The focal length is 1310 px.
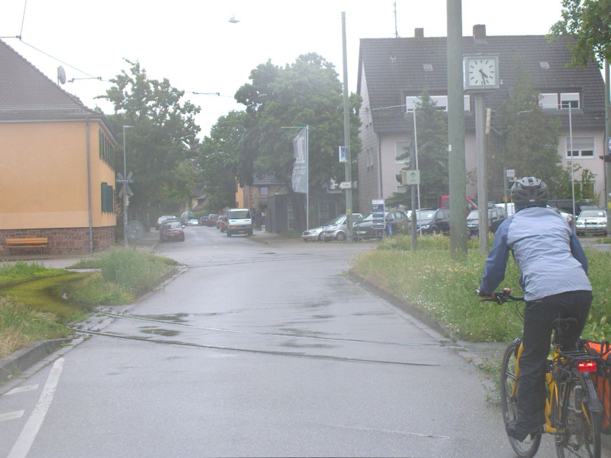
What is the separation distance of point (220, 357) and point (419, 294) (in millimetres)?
7544

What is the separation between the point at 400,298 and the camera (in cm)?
2187

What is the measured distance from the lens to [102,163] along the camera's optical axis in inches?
2555

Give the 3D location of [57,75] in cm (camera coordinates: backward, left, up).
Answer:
(-6628, 1255, 771)

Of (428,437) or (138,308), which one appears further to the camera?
(138,308)

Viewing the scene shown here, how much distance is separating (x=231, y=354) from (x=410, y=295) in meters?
7.41

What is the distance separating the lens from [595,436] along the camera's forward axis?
6596mm

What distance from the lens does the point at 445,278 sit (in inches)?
800

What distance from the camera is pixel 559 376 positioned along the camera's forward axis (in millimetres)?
7042

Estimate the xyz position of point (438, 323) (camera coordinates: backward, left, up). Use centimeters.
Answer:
(-1670, -170, -120)

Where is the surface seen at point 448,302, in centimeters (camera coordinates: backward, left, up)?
(-1795, -196, -100)

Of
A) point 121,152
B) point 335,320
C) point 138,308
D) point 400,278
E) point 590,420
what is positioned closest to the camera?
point 590,420

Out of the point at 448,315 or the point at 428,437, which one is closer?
the point at 428,437

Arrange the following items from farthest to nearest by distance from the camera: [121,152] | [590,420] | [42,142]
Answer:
[121,152], [42,142], [590,420]

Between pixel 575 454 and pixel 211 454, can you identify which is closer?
pixel 575 454

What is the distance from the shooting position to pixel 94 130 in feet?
213

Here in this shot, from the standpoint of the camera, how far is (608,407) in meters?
6.47

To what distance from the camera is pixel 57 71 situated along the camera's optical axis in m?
66.6

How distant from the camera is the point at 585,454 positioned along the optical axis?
668 centimetres

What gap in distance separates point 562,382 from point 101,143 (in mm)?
59192

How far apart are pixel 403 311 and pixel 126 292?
18.5 ft

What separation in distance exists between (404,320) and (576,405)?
11642mm

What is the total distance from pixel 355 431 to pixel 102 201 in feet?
187
